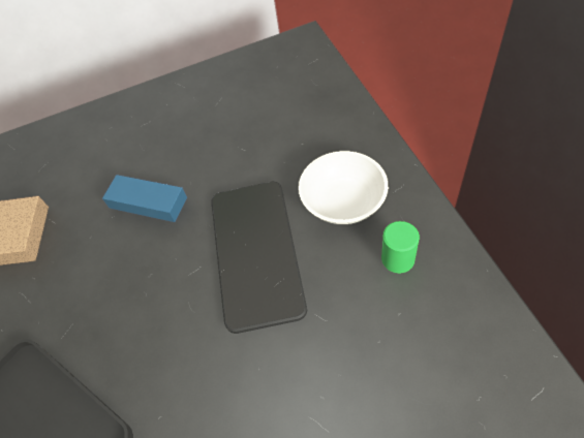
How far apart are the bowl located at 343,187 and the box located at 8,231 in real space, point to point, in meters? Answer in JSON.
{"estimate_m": 0.331}
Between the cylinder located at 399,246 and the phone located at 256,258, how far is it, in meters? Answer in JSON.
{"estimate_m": 0.128}
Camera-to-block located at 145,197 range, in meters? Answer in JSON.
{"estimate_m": 0.499}
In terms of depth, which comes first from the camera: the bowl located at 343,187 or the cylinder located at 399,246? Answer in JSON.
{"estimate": "cylinder"}
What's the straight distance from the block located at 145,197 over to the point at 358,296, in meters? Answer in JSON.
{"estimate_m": 0.229}
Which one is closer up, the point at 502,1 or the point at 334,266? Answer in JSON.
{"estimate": "point at 334,266"}
